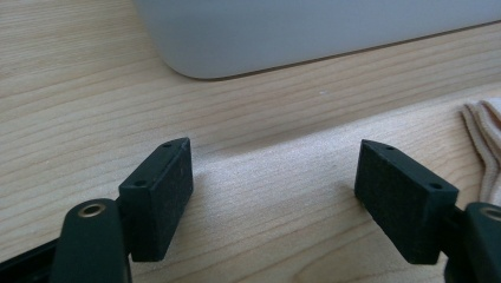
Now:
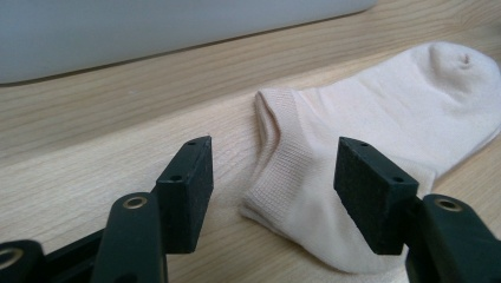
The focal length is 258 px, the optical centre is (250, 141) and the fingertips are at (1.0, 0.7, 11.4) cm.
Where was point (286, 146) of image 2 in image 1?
out of view
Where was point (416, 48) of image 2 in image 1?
out of view
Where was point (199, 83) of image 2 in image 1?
[389, 87]
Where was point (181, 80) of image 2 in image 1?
[370, 83]
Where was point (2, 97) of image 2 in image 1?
[209, 91]
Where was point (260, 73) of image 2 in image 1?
[458, 79]
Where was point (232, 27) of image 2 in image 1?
[425, 26]
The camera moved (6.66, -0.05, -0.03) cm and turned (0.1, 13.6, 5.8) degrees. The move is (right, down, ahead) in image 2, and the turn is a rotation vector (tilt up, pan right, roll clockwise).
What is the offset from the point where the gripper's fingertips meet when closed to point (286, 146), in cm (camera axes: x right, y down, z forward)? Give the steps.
Same point in image 1: out of view, so can't triangulate
Depth: about 12.0 cm
Right of the camera = (x - centre x) * depth / focal length = (286 - 250) * 12.0 / 258 = 1.7 cm
Down from the camera = (y - centre y) * depth / focal length = (146 - 141) * 12.0 / 258 = 0.2 cm
From the fingertips = (right, down, depth) - fingertips = (1.7, 0.2, 12.0) - (1.0, 0.7, 11.4) = (0.7, -0.5, 0.6) cm
Between the fingers? maybe
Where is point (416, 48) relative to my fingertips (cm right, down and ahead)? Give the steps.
Same point in image 1: out of view, so can't triangulate
Depth: about 19.1 cm
Right of the camera: about 12.4 cm
Down from the camera: about -7.0 cm
From the fingertips = (right, down, depth) - fingertips = (12.4, -7.0, 19.1) - (1.0, 0.7, 11.4) = (11.4, -7.7, 7.7) cm
Between the fingers? no
